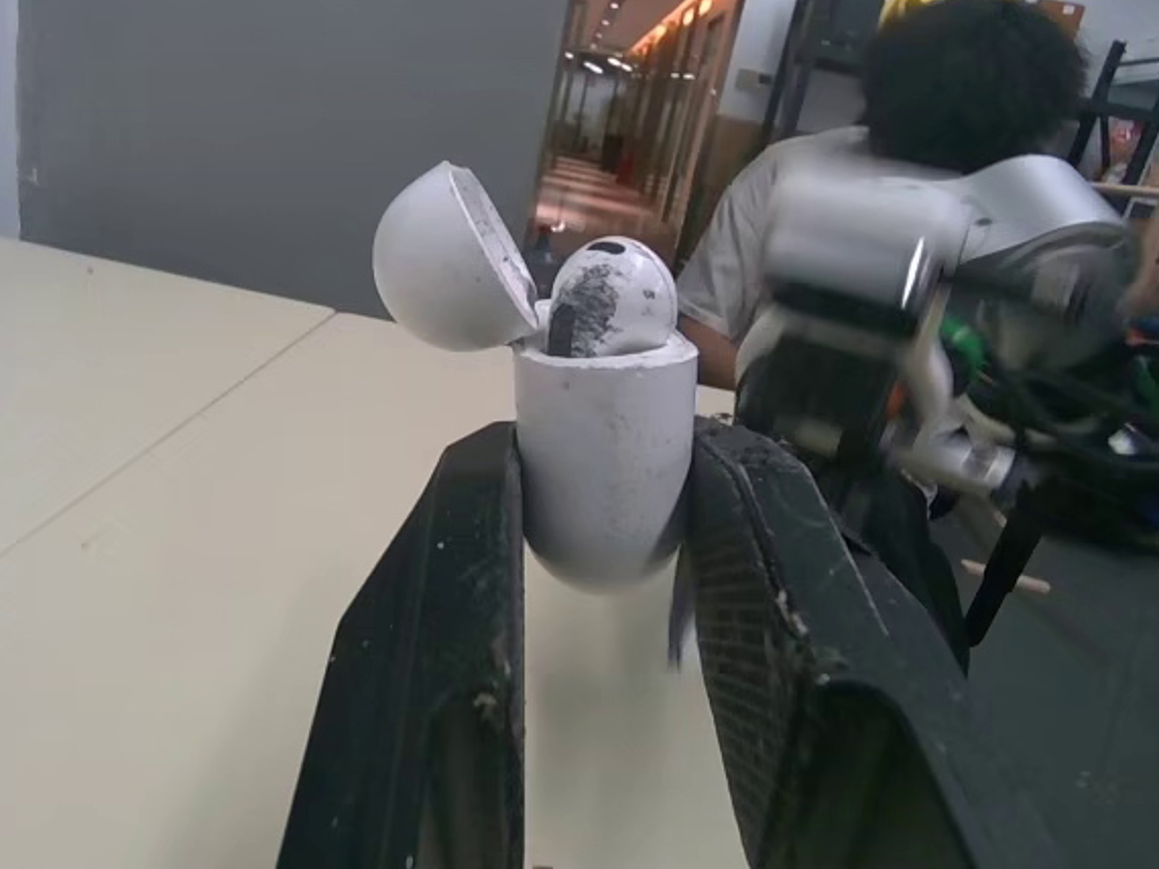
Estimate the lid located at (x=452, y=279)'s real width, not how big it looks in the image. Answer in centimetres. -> 1.5 cm
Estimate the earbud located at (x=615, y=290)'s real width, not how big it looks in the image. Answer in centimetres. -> 1.3 cm
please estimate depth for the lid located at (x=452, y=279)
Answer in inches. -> 3.2 in
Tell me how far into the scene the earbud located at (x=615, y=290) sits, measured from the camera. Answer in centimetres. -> 8.3 cm
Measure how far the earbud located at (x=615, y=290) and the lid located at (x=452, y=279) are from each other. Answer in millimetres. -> 17 mm
